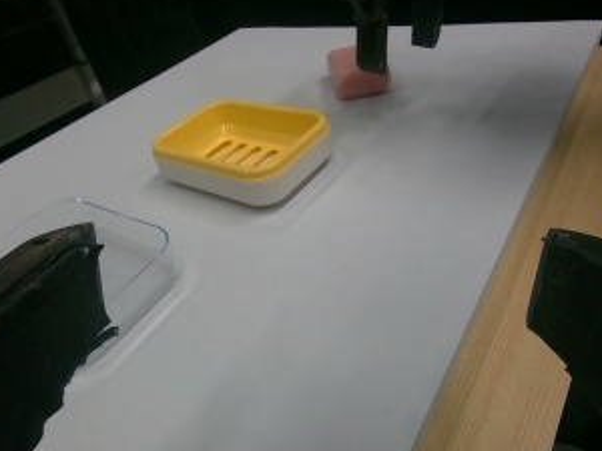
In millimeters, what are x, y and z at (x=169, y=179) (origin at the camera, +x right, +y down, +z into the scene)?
(-108, -38, 351)

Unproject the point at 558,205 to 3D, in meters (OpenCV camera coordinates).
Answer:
(0.163, -0.013, 0.284)

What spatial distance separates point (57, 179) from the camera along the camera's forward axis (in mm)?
411

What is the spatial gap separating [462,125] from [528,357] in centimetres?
21.3

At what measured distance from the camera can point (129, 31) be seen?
5.981ft

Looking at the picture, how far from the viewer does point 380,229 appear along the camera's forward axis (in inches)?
11.01

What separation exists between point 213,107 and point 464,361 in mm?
293

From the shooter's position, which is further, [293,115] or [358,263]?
[293,115]

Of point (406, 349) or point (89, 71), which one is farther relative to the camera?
point (89, 71)

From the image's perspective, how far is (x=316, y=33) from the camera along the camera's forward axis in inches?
24.92

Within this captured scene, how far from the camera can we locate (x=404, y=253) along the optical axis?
0.26 meters

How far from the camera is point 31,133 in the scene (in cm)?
183.3

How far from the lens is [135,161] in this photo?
0.41 m

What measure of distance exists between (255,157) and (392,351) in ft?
0.67

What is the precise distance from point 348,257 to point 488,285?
77mm

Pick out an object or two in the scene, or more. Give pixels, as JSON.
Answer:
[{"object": "pink soap bar", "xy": [358, 75]}, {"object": "clear tray", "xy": [121, 235]}]

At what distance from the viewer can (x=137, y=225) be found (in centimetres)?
32.2
